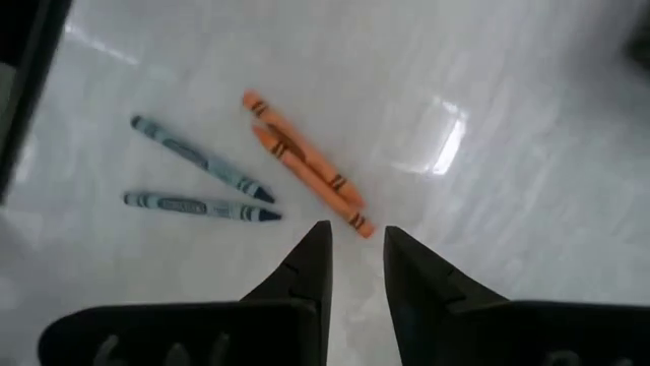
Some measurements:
Along the viewing direction, how far away is the surface at (378, 231)? Roughly is fine.
8 in
Along the viewing direction, how far away is the surface at (474, 105)? Roughly is fine.
7 in
Along the viewing direction, how far away is the surface at (155, 128)? Roughly is fine.
7 in
